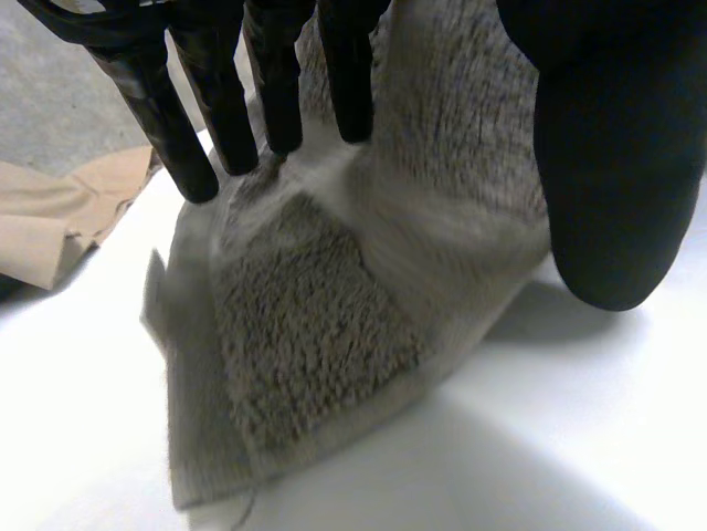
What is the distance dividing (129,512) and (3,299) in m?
0.203

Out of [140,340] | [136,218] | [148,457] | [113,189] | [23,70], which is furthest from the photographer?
[23,70]

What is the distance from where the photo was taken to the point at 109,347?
0.572ft

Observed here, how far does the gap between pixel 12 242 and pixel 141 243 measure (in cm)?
6.2

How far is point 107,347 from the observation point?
175 mm

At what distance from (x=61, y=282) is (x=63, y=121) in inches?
15.33

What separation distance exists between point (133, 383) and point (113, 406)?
0.010 m

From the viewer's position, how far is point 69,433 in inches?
5.49

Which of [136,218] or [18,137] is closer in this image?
[136,218]

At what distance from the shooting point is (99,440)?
134mm

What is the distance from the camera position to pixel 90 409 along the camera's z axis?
0.146m

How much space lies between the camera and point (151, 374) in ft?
0.505

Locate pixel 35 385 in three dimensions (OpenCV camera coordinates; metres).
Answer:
(-0.123, 0.045, 0.166)

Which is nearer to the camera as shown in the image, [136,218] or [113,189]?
[136,218]

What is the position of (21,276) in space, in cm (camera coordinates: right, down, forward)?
(-17.1, 0.3, 22.0)

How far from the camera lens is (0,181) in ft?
1.197

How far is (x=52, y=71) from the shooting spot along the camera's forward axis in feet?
1.672
